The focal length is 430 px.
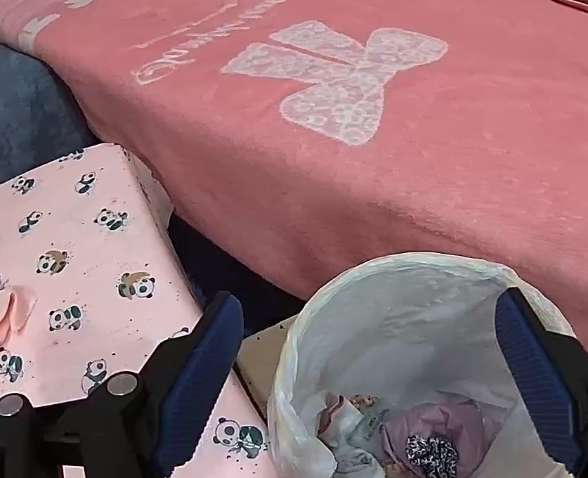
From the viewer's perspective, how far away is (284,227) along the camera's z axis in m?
0.476

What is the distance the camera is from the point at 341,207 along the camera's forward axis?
406 millimetres

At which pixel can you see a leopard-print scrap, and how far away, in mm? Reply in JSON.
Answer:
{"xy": [430, 463], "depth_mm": 385}

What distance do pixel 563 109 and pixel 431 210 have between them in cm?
25.3

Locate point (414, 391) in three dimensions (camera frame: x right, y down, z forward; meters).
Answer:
(0.139, 0.189, 0.492)

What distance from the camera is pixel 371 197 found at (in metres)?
0.382

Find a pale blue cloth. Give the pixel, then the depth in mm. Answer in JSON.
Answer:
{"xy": [360, 477], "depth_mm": 391}

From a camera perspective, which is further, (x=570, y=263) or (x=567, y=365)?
(x=570, y=263)

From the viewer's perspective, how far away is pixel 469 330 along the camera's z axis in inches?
15.55

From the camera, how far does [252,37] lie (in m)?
0.539

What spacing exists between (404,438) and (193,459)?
22.5cm

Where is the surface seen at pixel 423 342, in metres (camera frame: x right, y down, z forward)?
(0.135, 0.114, 0.443)

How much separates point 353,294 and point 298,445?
14.0 cm

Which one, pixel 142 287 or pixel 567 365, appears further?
pixel 142 287

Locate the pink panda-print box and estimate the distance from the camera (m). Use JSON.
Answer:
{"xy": [9, 319], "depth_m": 0.335}

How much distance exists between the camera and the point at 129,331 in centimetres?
33.5

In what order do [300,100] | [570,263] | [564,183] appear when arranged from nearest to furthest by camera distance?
1. [570,263]
2. [564,183]
3. [300,100]

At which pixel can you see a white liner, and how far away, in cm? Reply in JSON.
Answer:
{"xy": [430, 340], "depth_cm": 43.7}

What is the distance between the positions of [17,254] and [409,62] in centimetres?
50.7

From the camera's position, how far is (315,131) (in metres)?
0.416

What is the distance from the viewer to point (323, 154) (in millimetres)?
402

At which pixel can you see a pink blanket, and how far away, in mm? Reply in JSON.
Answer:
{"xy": [430, 115], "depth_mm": 431}
